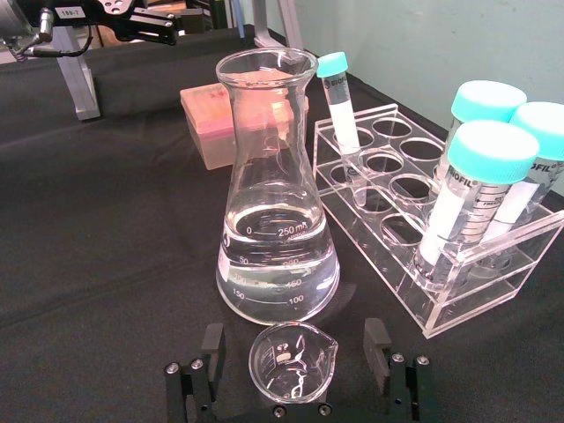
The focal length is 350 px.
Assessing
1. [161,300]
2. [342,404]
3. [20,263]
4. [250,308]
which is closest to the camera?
[342,404]

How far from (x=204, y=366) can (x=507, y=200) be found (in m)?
0.167

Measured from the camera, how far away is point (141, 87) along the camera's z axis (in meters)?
0.510

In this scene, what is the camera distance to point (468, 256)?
170 mm

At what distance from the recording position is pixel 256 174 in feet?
0.568

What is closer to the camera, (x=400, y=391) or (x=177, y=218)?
(x=400, y=391)

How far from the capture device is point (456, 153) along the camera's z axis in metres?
0.156

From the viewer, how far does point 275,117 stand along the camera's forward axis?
151 mm

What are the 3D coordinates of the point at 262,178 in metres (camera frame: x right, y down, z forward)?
(-0.009, -0.017, 0.174)

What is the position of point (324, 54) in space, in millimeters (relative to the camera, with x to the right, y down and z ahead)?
(134, -481, 1050)

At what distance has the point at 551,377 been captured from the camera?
195mm

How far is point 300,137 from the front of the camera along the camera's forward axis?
0.551ft

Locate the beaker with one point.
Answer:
(293,361)

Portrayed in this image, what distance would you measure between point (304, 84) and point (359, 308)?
153 mm

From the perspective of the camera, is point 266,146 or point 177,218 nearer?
point 266,146

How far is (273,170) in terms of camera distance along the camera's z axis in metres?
0.172

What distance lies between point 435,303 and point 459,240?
4.2 centimetres

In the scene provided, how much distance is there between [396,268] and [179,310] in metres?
0.152
